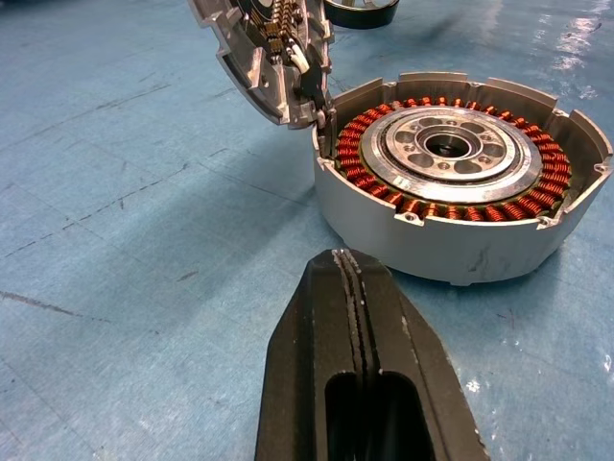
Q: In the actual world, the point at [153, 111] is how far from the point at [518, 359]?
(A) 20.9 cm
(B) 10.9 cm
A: (A) 20.9 cm
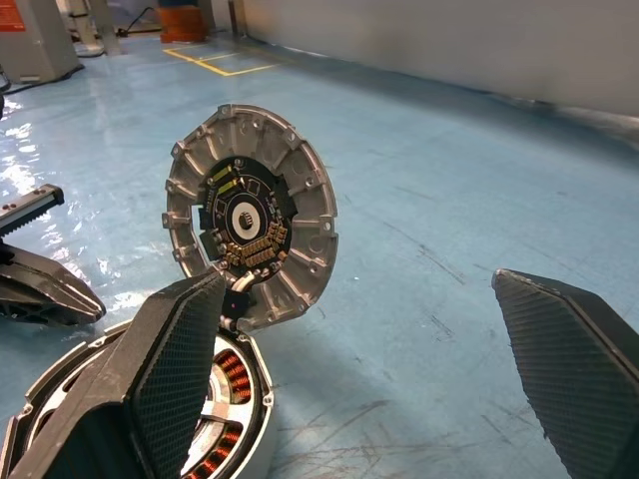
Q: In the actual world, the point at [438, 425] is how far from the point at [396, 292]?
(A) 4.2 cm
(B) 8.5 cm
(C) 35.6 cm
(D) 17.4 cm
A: (B) 8.5 cm
